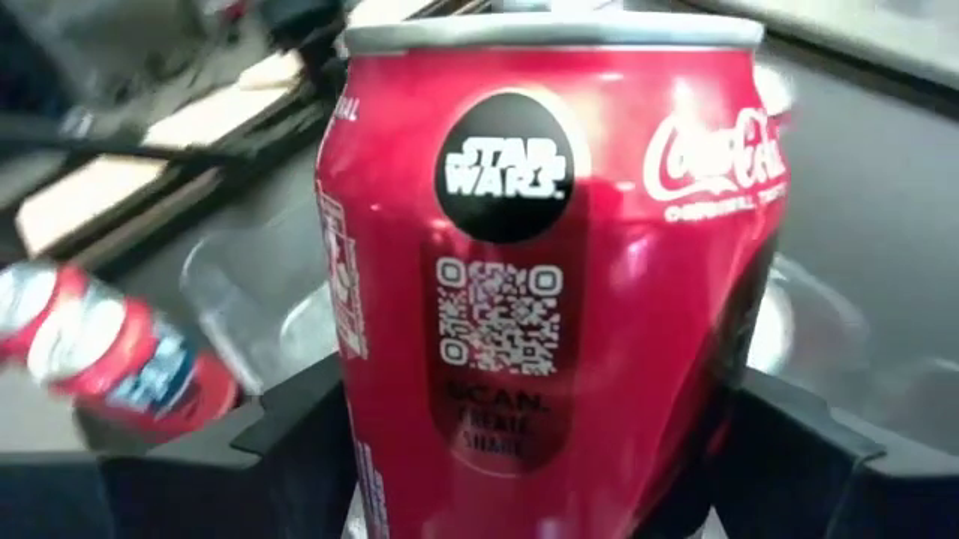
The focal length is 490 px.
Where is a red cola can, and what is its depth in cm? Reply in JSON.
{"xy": [555, 171], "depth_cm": 5.4}
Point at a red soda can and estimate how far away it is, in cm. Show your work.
Position in the image: (111, 357)
Opposite edges: (103, 415), (157, 313)
Size in the image = √((157 − 103)² + (415 − 313)²) = 115 px
Actual size ≈ 7.0 cm
Depth = focal length × actual size ÷ size in the image = 490 × 7.0 ÷ 115 = 29.8 cm
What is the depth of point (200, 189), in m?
0.515
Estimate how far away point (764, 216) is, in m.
0.062
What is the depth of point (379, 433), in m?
0.071
